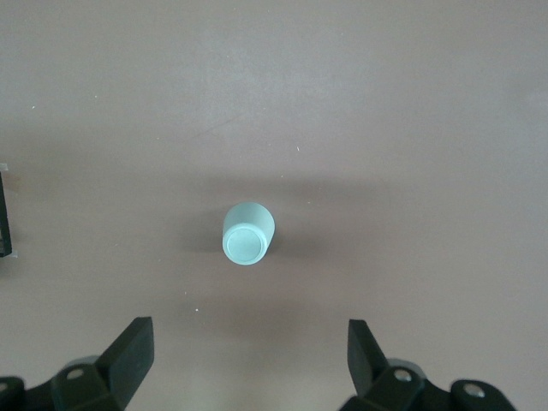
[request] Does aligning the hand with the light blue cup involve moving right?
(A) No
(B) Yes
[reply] (A)
